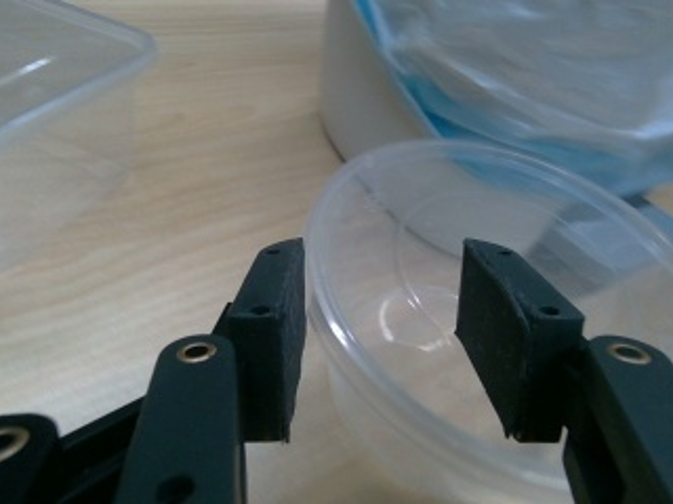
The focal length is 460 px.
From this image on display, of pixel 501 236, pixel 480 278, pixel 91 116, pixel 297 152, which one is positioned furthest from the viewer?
pixel 297 152

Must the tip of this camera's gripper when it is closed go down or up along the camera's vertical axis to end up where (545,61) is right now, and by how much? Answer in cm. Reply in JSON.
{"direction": "up", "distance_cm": 6.5}

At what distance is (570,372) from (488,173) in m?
0.12

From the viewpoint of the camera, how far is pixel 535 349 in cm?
7.4

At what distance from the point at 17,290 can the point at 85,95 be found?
0.08m

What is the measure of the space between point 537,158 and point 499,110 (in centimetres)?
2.5

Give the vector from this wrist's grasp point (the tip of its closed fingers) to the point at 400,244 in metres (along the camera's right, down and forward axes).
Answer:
(0.018, -0.011, 0.084)

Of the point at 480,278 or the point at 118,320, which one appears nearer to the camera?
the point at 480,278

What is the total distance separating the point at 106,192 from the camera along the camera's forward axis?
0.21 metres

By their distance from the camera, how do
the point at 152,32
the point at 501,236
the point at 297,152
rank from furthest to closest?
the point at 152,32 → the point at 297,152 → the point at 501,236

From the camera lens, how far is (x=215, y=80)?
0.30 meters

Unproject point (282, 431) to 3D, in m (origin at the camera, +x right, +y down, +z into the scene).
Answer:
(-0.009, 0.032, 0.080)

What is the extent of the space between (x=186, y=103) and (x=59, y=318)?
15.7 cm

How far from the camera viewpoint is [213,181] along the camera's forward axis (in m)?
0.23

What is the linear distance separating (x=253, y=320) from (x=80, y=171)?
0.496ft

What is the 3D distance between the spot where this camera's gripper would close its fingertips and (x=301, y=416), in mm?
68

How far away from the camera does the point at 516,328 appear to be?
0.256 feet

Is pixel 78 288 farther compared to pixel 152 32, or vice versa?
pixel 152 32

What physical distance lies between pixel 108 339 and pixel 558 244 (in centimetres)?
18.3

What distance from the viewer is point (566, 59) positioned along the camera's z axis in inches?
5.27

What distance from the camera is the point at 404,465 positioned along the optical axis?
148mm

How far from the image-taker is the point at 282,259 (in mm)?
96

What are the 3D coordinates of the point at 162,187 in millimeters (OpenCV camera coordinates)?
(-84, -31, 221)

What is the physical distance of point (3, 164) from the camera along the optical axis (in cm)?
14.9

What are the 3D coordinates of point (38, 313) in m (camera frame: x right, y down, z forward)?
(-0.108, 0.023, 0.166)

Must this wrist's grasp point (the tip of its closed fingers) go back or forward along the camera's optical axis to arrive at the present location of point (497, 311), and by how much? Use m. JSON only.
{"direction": "back", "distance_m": 0.027}
